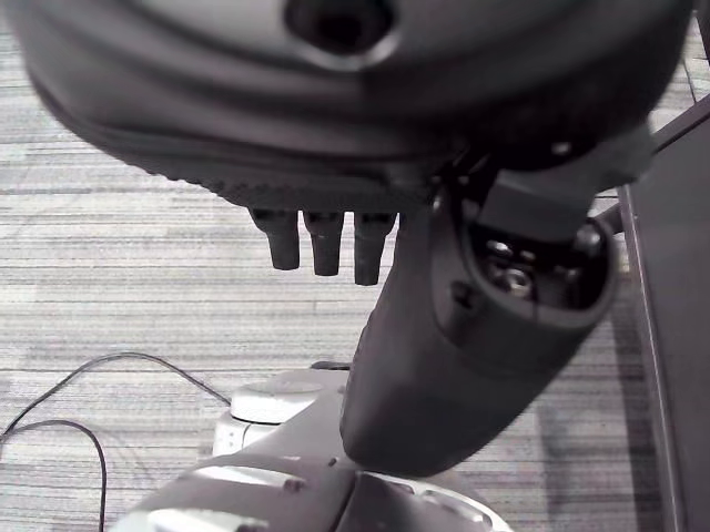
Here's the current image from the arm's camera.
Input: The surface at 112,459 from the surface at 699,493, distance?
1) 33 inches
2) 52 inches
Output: 1
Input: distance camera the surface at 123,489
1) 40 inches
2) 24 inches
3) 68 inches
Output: 2
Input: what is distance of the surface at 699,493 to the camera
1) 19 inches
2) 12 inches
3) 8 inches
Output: 2
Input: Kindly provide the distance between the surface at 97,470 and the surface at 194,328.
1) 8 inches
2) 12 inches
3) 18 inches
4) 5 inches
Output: 2
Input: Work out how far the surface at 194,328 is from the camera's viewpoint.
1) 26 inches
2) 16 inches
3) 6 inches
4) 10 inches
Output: 1
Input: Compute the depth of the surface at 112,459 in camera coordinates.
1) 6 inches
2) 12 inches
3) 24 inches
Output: 3
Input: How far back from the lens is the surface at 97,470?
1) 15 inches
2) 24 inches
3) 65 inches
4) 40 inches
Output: 2
